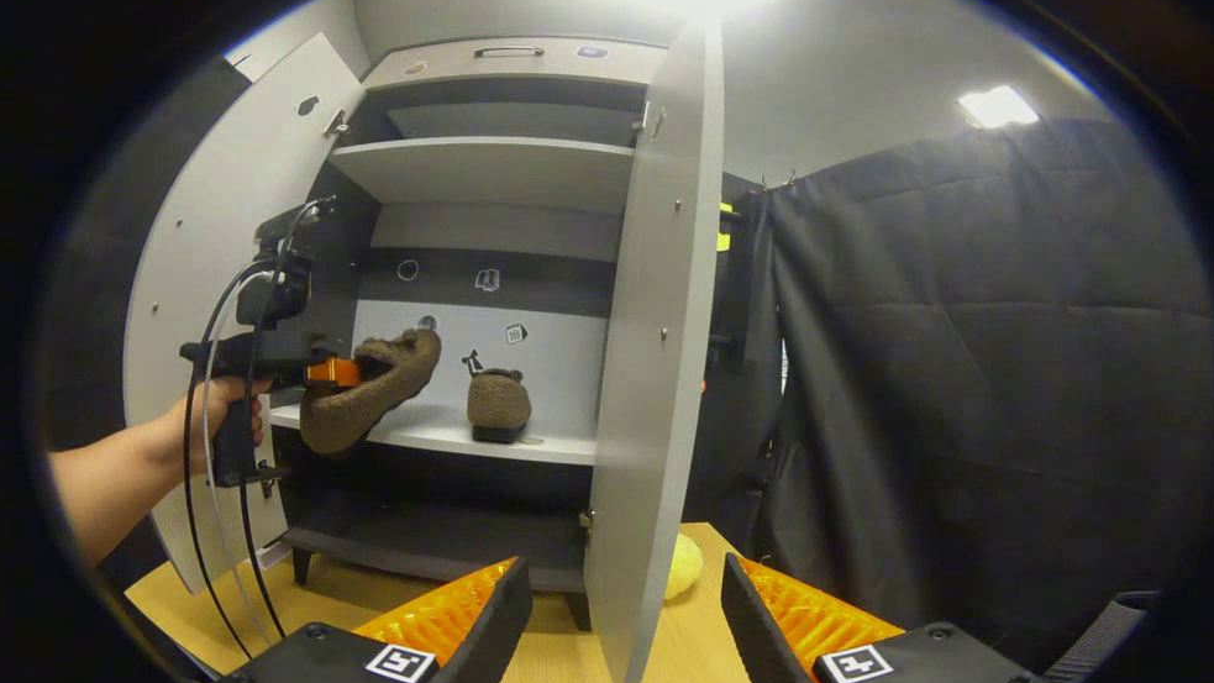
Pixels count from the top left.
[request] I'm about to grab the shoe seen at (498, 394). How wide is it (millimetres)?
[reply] 76 mm
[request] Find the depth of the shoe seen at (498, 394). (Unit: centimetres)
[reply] 43.9 cm
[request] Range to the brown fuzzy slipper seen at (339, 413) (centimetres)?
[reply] 32.3 cm
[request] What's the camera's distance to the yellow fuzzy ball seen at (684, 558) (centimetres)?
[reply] 70.9 cm
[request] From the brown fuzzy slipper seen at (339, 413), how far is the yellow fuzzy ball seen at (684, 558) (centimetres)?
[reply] 65.3 cm
